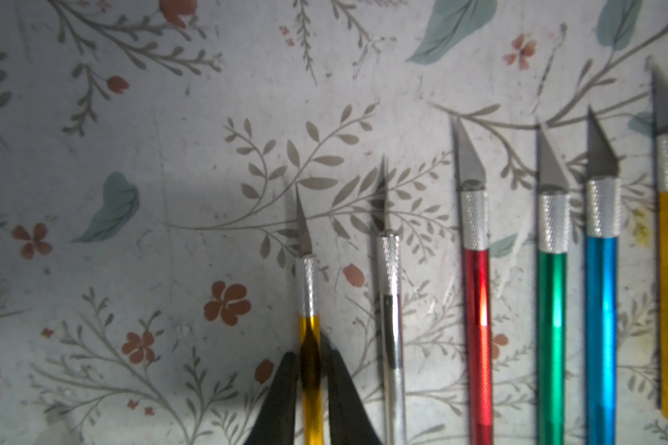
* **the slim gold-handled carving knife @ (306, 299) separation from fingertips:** 1 in
